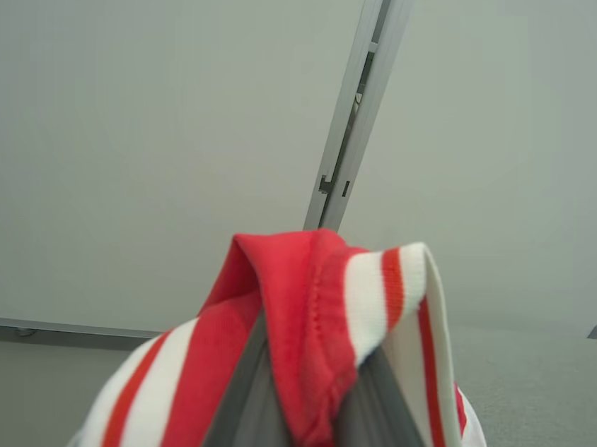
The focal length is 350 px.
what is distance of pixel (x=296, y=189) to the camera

27.6 inches

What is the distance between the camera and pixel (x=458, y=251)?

32.2 inches

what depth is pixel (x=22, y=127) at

22.5 inches

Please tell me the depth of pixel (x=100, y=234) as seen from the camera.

26.2 inches

